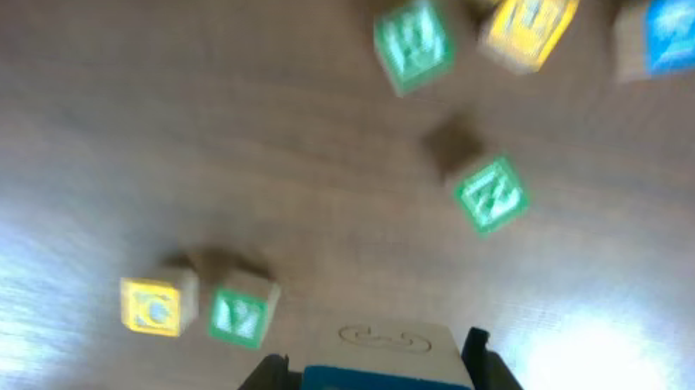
(1) For this image, is the surface at (x=656, y=158) less than 50 centimetres away from the camera? True or false?
Solution: True.
(2) From this vantage point, how far off is the surface at (x=206, y=248)? No need to be exact. Spell it out.
Solution: Twenty-eight centimetres.
(3) What's the distance to the surface at (x=327, y=296) from the camera position? No need to be exact. Spell it out.
Solution: Twenty-eight centimetres.
(4) Say the depth of the surface at (x=623, y=61). No need to be exact. Spell it out.
Solution: Twenty-four centimetres.
(5) The surface at (x=90, y=26) is how far from the camera? No need to be exact. Spell it out.
Solution: Twenty-six centimetres.
(6) Estimate the distance between the camera and the surface at (x=296, y=186). No need to be exact. Spell it out.
Solution: Twenty-seven centimetres.
(7) From where this photo was taken, how far away is the surface at (x=659, y=238)? No need to be exact. Spell it out.
Solution: Twenty-six centimetres.
